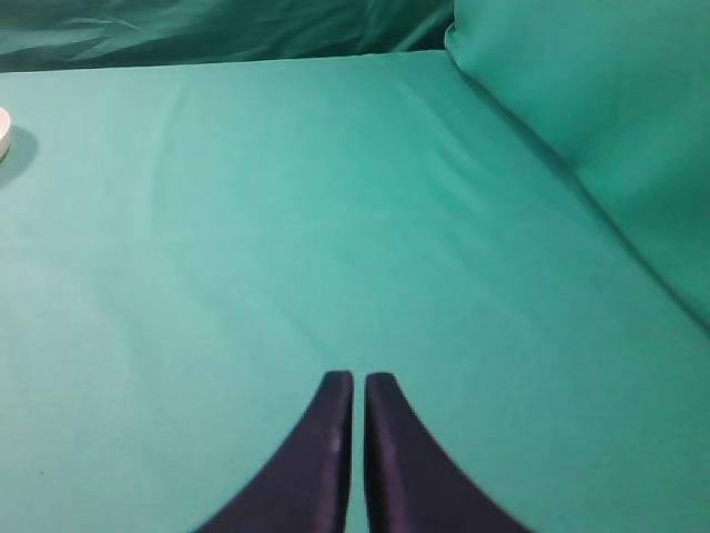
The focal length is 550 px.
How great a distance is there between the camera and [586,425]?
26.2cm

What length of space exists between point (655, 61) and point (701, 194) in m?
0.078

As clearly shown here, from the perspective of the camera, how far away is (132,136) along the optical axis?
1.674 feet

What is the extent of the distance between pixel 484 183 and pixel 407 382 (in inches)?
8.08

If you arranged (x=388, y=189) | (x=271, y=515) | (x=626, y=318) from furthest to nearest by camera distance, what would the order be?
(x=388, y=189) > (x=626, y=318) > (x=271, y=515)

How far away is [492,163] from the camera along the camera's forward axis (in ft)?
1.490

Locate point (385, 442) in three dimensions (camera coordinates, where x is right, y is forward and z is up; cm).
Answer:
(0.5, 8.7, -2.9)

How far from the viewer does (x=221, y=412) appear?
0.273 m

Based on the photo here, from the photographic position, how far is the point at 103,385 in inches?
11.33

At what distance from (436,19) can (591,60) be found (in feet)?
1.229

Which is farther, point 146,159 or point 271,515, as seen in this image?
point 146,159

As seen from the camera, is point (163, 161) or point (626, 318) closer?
point (626, 318)

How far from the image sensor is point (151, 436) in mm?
264

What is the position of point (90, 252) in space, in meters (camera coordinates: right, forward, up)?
(-0.179, 0.376, 0.003)

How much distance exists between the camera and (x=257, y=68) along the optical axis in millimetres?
637

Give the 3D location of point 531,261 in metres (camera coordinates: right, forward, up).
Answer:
(0.115, 0.356, -0.003)

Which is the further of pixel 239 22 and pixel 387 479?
pixel 239 22

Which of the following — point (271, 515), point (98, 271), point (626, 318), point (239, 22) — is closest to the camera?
point (271, 515)

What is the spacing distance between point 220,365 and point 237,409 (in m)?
0.032

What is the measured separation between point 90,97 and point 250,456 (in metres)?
0.481

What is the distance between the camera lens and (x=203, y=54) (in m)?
0.688

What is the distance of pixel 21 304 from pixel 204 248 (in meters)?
0.113

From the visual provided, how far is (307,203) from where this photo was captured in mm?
416
